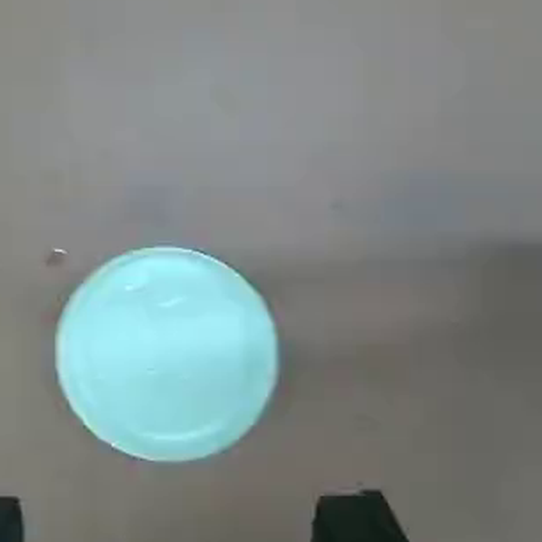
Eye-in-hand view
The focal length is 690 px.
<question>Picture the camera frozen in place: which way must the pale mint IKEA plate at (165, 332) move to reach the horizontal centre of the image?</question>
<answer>right</answer>
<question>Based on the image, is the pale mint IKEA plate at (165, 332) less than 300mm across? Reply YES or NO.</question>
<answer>YES.</answer>
